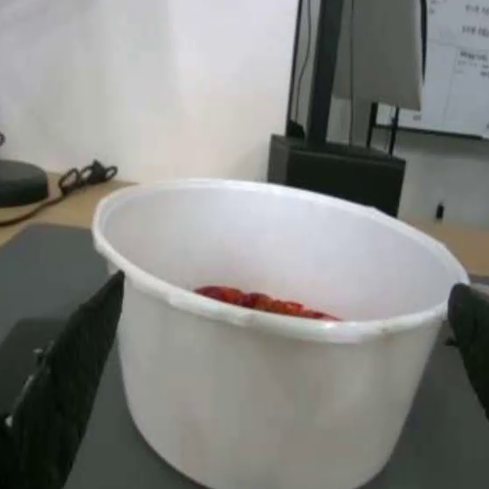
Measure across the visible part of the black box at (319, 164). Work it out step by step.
True span ≈ 21.5 cm
Edge pixels: (269, 151), (401, 187)
Span in pixels = √((401 − 269)² + (187 − 151)²) = 137 px
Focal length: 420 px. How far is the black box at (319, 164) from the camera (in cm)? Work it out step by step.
Distance from the camera = focal length × true span / span in pixels = 420 × 21.5 / 137 = 65.9 cm
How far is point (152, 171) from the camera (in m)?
0.777
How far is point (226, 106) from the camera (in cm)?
75.5
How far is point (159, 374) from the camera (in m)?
0.210
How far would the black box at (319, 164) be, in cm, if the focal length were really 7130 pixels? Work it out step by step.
Distance from the camera = focal length × true span / span in pixels = 7130 × 21.5 / 137 = 1118.9 cm
